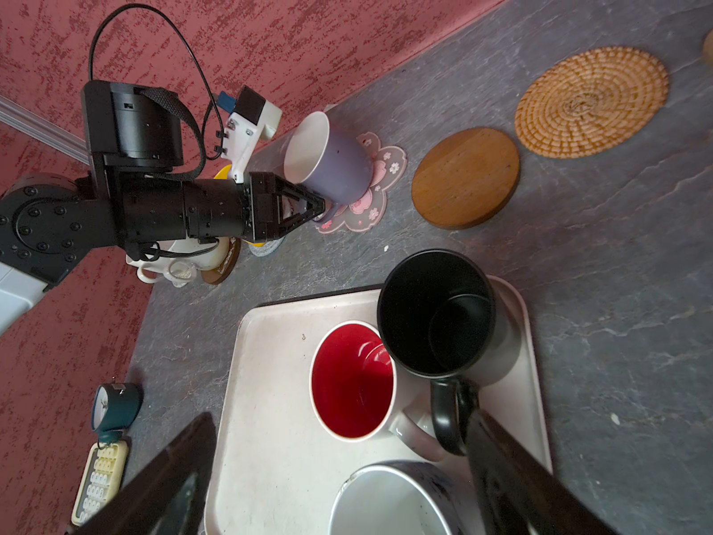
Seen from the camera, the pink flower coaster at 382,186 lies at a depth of 40 cm.
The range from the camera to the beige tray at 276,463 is 35 cm.
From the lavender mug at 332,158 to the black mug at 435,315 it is 19 cm.
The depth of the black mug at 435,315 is 29 cm.
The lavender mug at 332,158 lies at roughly 34 cm from the camera.
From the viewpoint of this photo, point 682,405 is 20 cm away.
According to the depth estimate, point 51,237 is 21 cm from the camera.
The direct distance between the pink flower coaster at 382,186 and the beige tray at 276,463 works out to 34 cm.
